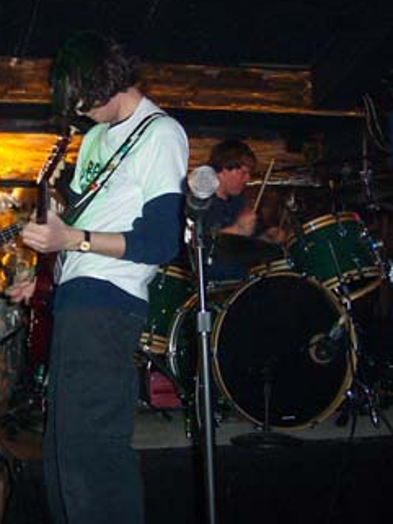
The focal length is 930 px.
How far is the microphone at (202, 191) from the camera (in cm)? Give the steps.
Opposite edges: (202, 165), (202, 211)
True span across the view ≈ 8.1 cm
Apparent span = 211 − 165 = 46 px
Distance = focal length × true span ÷ apparent span = 930 × 8.1 ÷ 46 = 163.8 cm
